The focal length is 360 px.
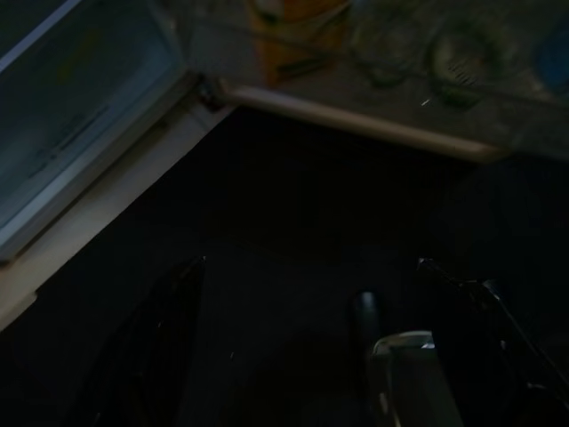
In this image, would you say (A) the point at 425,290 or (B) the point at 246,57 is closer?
(A) the point at 425,290

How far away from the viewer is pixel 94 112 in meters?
0.508

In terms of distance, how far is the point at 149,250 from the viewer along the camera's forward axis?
1.957ft

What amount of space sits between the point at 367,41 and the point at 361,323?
448 millimetres

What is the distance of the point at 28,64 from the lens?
363mm

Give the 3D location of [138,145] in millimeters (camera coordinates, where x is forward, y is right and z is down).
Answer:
(618, -255, -115)

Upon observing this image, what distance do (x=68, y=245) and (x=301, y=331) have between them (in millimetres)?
413

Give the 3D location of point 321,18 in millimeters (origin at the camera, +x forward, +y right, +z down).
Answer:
(222, 21, -120)

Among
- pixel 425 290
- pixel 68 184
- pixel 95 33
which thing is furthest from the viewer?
pixel 68 184

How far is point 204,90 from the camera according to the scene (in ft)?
1.932

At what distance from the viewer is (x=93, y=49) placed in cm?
42.3

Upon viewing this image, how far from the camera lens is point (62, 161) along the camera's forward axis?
52.8cm

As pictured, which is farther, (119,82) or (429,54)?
(119,82)

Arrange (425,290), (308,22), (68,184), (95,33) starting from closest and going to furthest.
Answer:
1. (425,290)
2. (308,22)
3. (95,33)
4. (68,184)

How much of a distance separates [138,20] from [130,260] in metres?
0.358

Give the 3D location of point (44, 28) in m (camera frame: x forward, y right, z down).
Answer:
(0.340, -0.229, -0.173)

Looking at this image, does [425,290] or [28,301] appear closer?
[425,290]

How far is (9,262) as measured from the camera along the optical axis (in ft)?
1.974

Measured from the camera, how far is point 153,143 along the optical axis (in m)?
0.617

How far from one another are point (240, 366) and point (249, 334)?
5.0cm

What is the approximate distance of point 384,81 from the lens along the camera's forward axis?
275 mm

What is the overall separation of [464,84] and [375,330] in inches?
16.22
